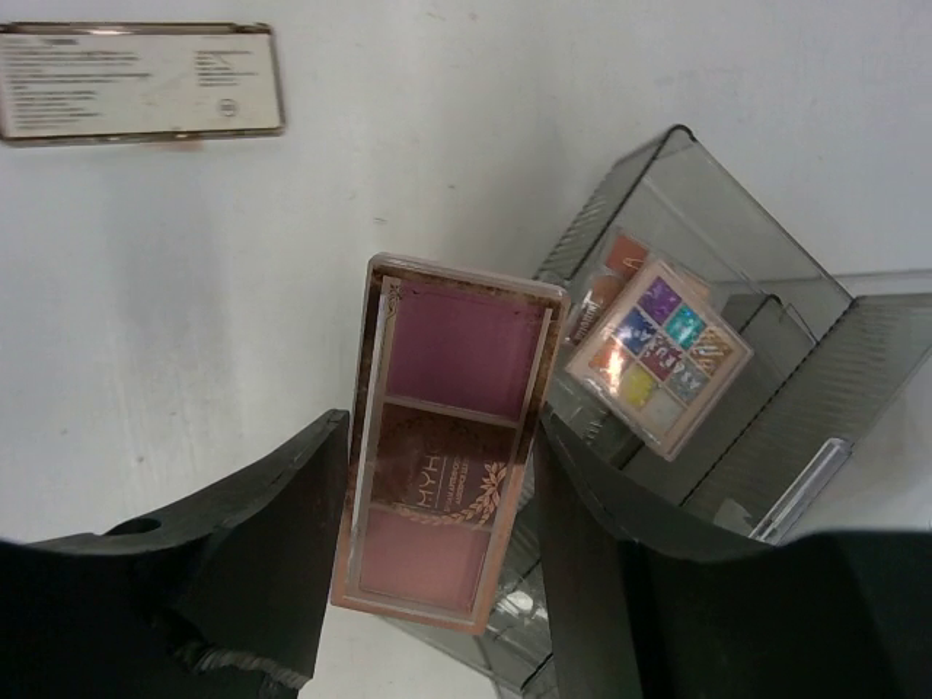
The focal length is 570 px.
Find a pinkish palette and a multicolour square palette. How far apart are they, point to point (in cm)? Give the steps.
Pinkish palette: pixel (457, 353), depth ≈ 13.5 cm
Multicolour square palette: pixel (661, 357), depth ≈ 27.5 cm
Difference across the image ≈ 9.6 cm
Depth difference = 27.5 − 13.5 = 14.0 cm
Total distance = √(difference across the image² + depth difference²) = √(9.6² + 14.0²) = 17.0 cm
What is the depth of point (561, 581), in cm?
9.8
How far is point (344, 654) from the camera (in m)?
0.330
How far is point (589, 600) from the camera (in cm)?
7.7
